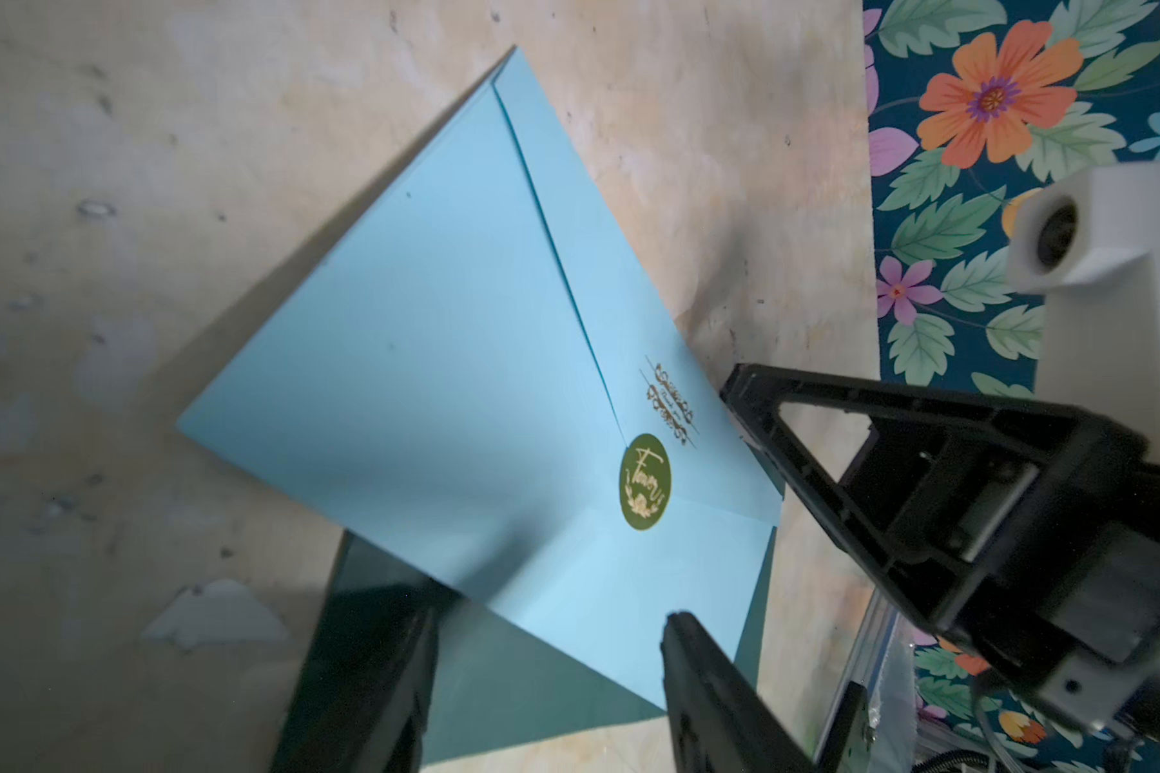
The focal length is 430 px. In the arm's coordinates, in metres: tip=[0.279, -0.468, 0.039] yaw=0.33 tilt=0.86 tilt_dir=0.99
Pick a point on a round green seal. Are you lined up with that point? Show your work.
Round green seal: at (644, 484)
Going straight down, the gripper lands at: (507, 603)
Offset right in the image ≈ 0.057 m
Offset up in the image ≈ 0.021 m
Image right, in the arm's axes = (cos(yaw), sin(yaw)) = (cos(0.33), sin(0.33)) = (0.946, 0.324)
Image up, in the arm's axes = (-sin(yaw), cos(yaw)) = (-0.324, 0.946)
Move = offset right × image right + offset up × image up = 0.057 × (0.946, 0.324) + 0.021 × (-0.324, 0.946) = (0.047, 0.038) m
Goal = tip + move = (0.279, -0.468) + (0.047, 0.038) = (0.326, -0.430) m
Distance to move = √(0.047² + 0.038²) = 0.060 m
Lined up (within 0.02 m)? 0.060 ≥ 0.02, so no
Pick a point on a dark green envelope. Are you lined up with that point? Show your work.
Dark green envelope: at (513, 675)
Going straight down, the gripper lands at: (507, 603)
Offset right in the image ≈ 0.003 m
Offset up in the image ≈ -0.019 m
Image right, in the arm's axes = (cos(yaw), sin(yaw)) = (cos(0.33), sin(0.33)) = (0.946, 0.324)
Image up, in the arm's axes = (-sin(yaw), cos(yaw)) = (-0.324, 0.946)
Move = offset right × image right + offset up × image up = 0.003 × (0.946, 0.324) + (-0.019) × (-0.324, 0.946) = (0.009, -0.017) m
Goal = tip + move = (0.279, -0.468) + (0.009, -0.017) = (0.288, -0.485) m
Distance to move = √(0.009² + (-0.017)²) = 0.019 m
Lined up (within 0.02 m)? 0.019 < 0.02, so yes
